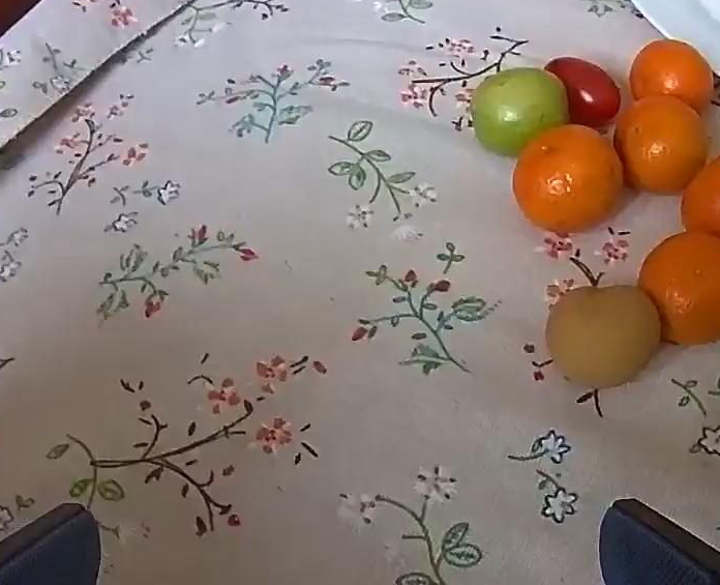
Depth order question: does the surface at (420, 472) come after the surface at (619, 232) going away from the camera?
Answer: No
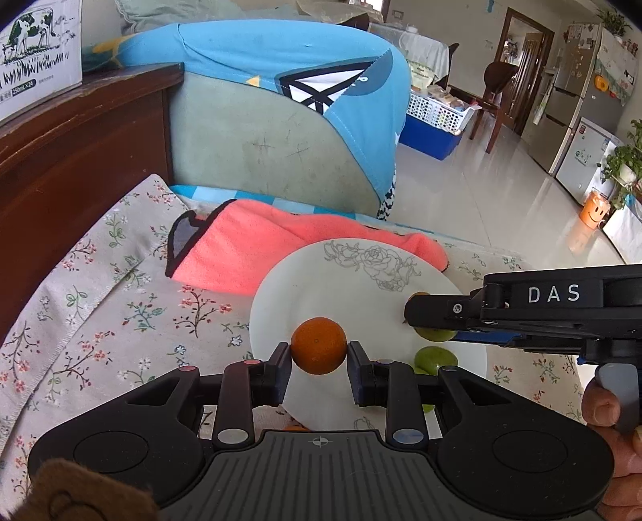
Depth order question: does the surface at (290, 509) come after the surface at (254, 89) going away from the camera?
Answer: No
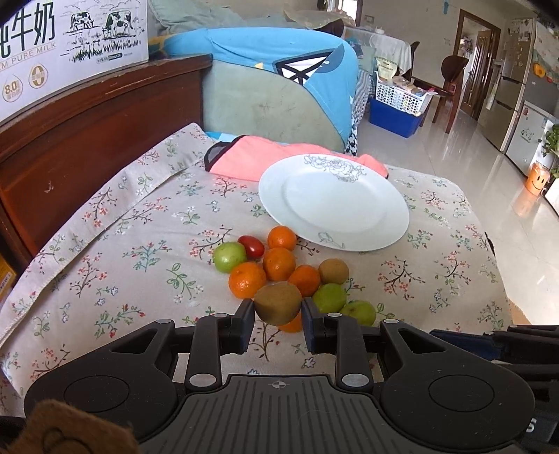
Depth order question: does the surface at (333, 232) come after the surface at (310, 294) going away from the camera?
Answer: Yes
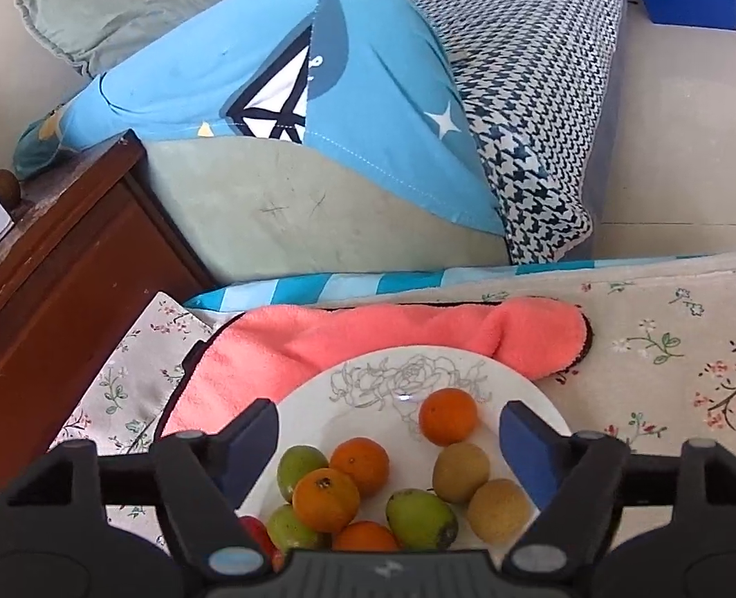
Depth order question: does the surface at (123, 374) come after the surface at (343, 110) going away from the camera?
Answer: Yes
